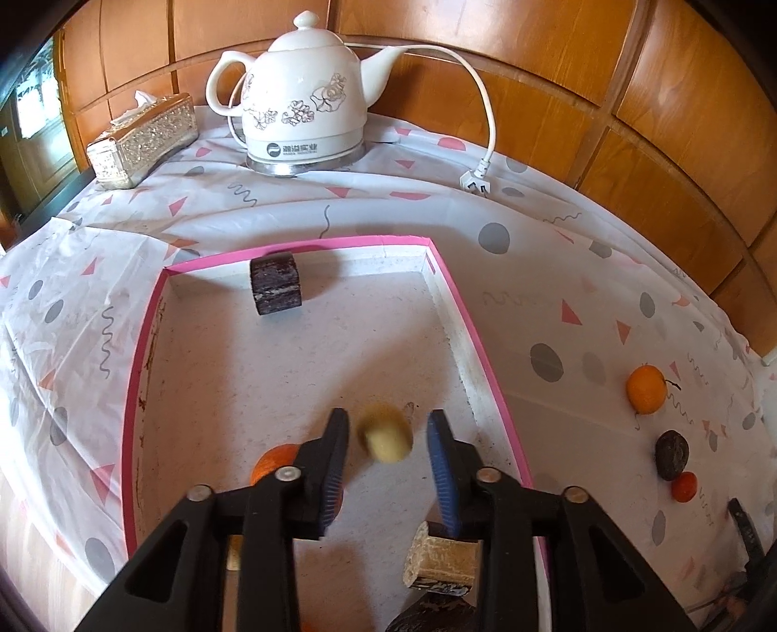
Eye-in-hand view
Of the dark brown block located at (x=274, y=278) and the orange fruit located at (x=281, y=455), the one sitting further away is the dark brown block.
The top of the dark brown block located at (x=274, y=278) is 33 millimeters above the tabletop.
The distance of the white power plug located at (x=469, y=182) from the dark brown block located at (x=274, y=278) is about 230 millimeters.
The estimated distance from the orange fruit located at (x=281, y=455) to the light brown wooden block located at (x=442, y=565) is 77 millimeters.
